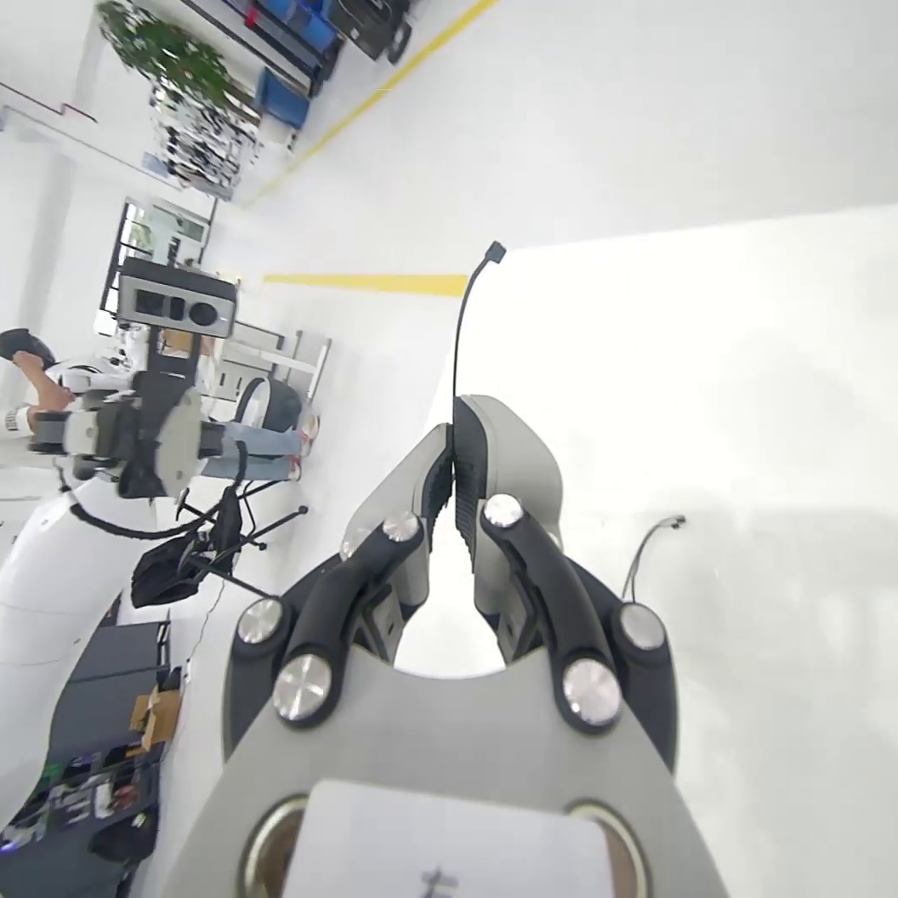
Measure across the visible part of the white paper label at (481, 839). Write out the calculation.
Real size ≈ 3.7 cm
Edge pixels: (298, 839), (604, 839)
Size in the image = 604 - 298 = 306 px
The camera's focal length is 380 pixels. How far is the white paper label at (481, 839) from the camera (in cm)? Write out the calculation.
Depth = focal length × real size / size in the image = 380 × 3.7 / 306 = 4.6 cm
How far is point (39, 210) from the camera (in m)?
4.902
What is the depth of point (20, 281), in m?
4.906
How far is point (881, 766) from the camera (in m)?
0.181
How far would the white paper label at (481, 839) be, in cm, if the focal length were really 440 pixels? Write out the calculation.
Depth = focal length × real size / size in the image = 440 × 3.7 / 306 = 5.3 cm
